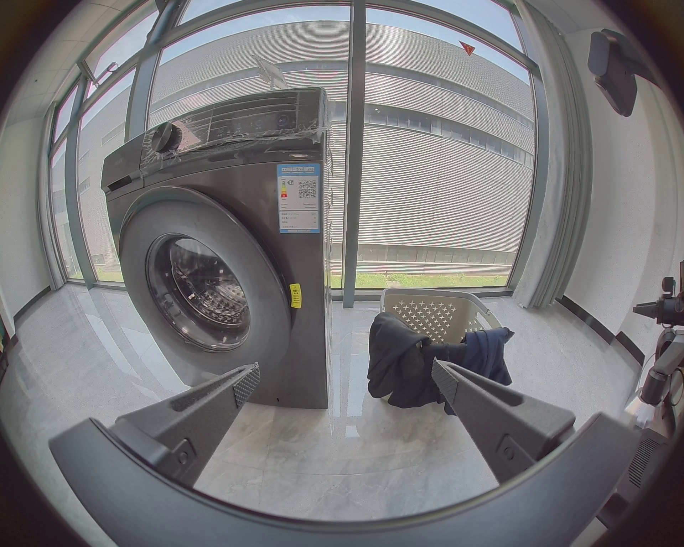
### How far from the camera would you say pixel [359, 389] is? Answer in a sentence.
As far as I can tell, pixel [359, 389] is 64.1 cm from the camera.

### What depth does the camera see pixel [345, 214] at? Tell me briefly.
Looking through the camera, pixel [345, 214] is about 92.0 cm away.

### Please report the distance between the lens and pixel [395, 172]. Tell me briefly.
The z-distance from the camera to pixel [395, 172] is 96.4 cm.

### Tell me the distance from the camera to pixel [248, 423]. Tell me briefly.
Pixel [248, 423] is at a depth of 48.0 cm.

### which is nearer, pixel [504, 315] or pixel [203, 199]
Answer in a sentence.
In the comparison between pixel [504, 315] and pixel [203, 199], the closer to the camera is pixel [203, 199].

